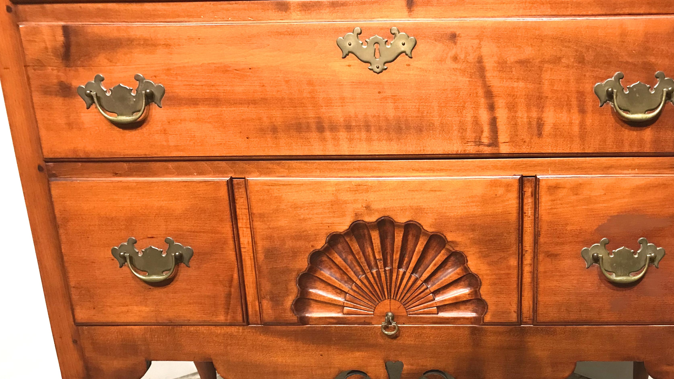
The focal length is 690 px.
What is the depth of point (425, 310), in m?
0.978
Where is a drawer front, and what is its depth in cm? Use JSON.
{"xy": [394, 99], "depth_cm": 89.1}
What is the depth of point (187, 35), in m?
0.885
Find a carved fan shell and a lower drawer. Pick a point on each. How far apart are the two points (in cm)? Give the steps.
Carved fan shell: at (388, 276), depth ≈ 97.2 cm
Lower drawer: at (388, 249), depth ≈ 96.3 cm
Gap in the image plane ≈ 3.8 cm
Depth gap = 97.2 - 96.3 = 0.9 cm
Total distance = sqrt(gap in the image plane^2 + depth gap^2) = sqrt(3.8^2 + 0.9^2) = 3.9 cm
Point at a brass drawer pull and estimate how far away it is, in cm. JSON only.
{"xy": [639, 98], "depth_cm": 87.2}
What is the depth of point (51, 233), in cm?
95.5
